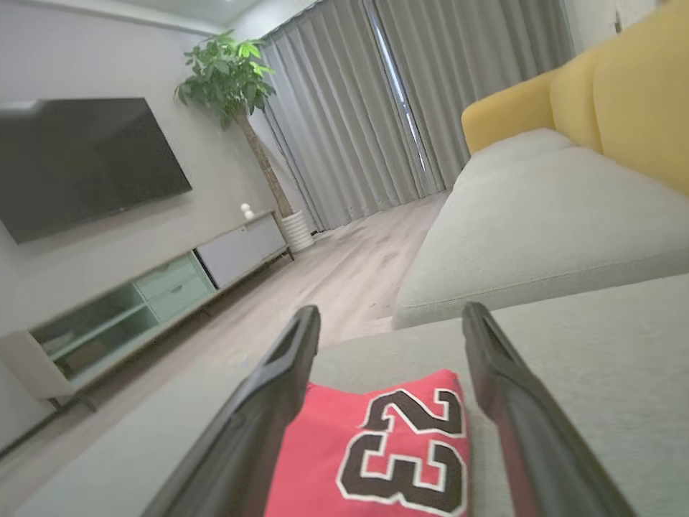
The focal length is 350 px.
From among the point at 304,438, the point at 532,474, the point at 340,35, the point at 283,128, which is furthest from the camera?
the point at 283,128

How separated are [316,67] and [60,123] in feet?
7.54

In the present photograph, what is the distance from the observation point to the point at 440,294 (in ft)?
1.92

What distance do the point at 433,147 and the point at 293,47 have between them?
170.8 cm

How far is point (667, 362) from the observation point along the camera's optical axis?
8.61 inches

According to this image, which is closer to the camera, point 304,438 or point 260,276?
point 304,438

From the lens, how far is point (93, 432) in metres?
1.55

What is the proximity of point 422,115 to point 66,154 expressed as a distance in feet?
9.06

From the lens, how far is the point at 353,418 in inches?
10.00

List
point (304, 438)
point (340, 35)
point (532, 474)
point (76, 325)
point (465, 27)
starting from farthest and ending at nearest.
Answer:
point (340, 35), point (465, 27), point (76, 325), point (304, 438), point (532, 474)

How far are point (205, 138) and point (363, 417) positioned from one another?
11.307ft

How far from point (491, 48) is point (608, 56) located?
2373mm

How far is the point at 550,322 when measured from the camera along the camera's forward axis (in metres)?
0.33

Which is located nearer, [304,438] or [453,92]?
[304,438]

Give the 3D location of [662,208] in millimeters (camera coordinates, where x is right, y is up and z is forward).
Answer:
(508, 83, 507)

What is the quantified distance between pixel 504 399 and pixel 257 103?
354.9 cm

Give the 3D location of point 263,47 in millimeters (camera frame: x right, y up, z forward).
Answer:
(-803, 2130, 3830)

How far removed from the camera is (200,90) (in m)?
3.19

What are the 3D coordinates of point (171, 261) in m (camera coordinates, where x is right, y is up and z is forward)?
(-1.054, -0.025, 2.298)

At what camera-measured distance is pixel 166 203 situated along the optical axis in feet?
9.04

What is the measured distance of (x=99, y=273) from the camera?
2.21 m

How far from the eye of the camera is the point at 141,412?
56.9 cm

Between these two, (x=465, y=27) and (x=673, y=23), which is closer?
(x=673, y=23)
